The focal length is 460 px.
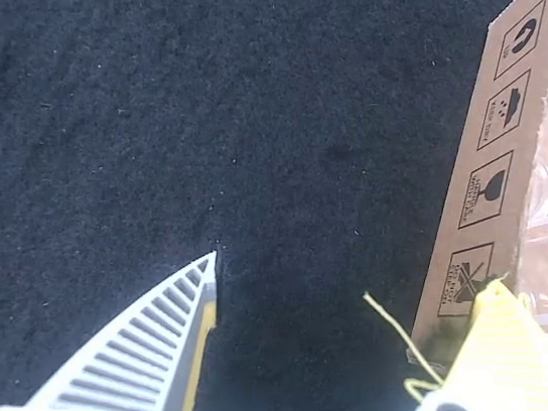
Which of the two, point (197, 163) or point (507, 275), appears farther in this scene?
point (197, 163)

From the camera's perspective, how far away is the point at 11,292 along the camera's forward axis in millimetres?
146

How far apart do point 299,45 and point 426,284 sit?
0.347 ft

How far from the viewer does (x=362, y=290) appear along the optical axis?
0.544 ft

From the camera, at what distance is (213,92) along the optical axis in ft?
0.57

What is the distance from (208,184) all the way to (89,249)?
46 mm

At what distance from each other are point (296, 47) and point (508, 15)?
91mm

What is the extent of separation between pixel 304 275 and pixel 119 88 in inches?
3.80

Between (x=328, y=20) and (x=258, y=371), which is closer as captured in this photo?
(x=258, y=371)

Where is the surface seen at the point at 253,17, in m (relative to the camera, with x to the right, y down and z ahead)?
(-0.008, -0.076, 0.185)

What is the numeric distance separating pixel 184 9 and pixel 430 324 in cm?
14.8

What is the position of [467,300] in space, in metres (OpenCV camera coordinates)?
(0.055, 0.027, 0.131)

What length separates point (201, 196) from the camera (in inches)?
6.46

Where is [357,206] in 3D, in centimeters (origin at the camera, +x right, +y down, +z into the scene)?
(3.2, 0.0, 17.3)

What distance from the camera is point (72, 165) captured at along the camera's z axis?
159mm

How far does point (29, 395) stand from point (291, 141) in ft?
0.40

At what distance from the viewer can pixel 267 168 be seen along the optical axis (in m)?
0.17

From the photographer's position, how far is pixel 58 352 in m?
0.14

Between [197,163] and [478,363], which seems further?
[197,163]

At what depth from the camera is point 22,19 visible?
0.553 feet

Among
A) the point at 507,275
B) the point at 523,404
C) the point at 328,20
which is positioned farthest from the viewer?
the point at 328,20

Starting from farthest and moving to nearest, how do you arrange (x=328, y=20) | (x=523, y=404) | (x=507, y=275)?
(x=328, y=20)
(x=507, y=275)
(x=523, y=404)

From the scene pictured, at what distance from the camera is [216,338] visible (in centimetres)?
15.3
